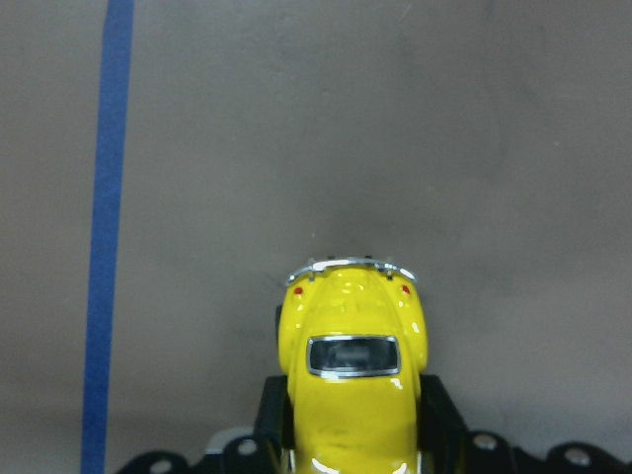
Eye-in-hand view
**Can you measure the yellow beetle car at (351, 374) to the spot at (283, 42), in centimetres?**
12.8 cm or so.

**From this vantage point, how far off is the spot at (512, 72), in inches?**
The camera is 7.1 in from the spot at (512, 72).

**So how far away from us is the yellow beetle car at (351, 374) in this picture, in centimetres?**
It's roughly 13.0 cm from the lens.

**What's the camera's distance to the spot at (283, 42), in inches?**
7.1 in from the camera.

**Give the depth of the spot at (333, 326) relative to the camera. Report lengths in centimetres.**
Around 13.7 cm.

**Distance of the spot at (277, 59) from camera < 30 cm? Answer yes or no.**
yes

